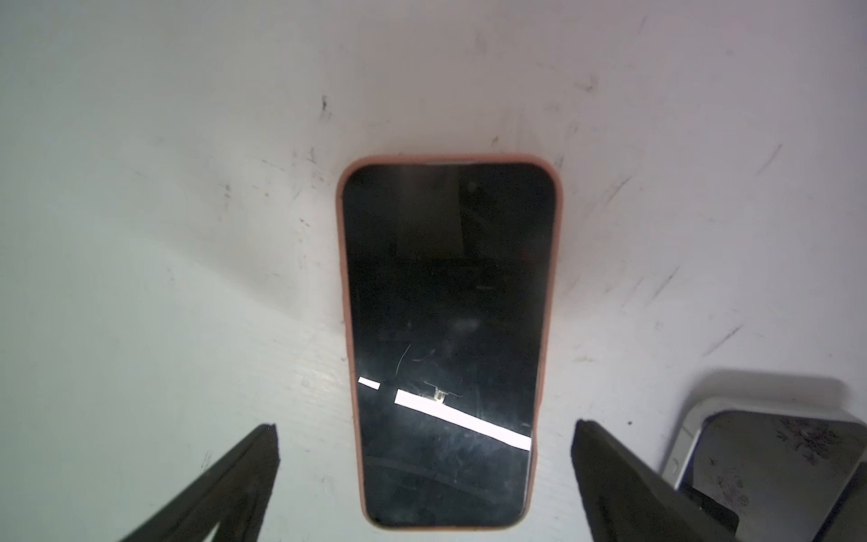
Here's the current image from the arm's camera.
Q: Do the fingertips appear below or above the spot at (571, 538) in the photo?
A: above
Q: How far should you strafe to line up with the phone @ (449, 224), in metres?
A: right by 0.007 meters
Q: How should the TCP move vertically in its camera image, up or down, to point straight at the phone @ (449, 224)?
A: up
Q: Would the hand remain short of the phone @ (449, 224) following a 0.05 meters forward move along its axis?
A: no
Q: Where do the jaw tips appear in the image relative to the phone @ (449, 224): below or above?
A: below
